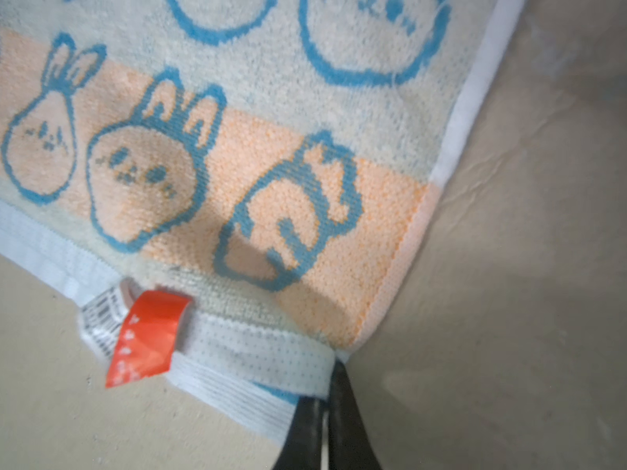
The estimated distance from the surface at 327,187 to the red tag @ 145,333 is 8 cm.
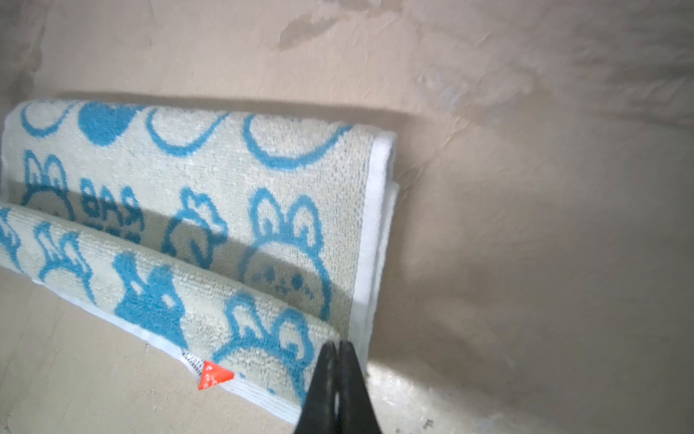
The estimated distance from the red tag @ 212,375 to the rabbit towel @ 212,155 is 10 cm.
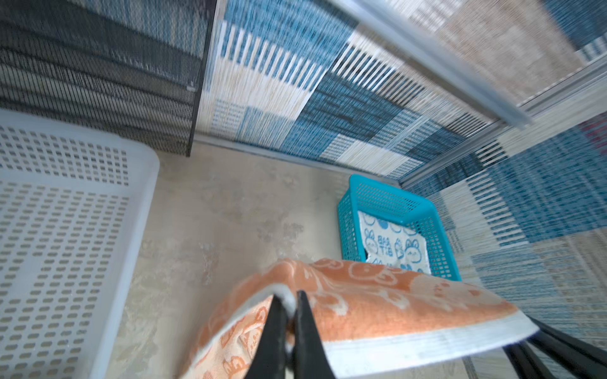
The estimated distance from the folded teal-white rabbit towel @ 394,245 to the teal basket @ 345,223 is 18 cm.
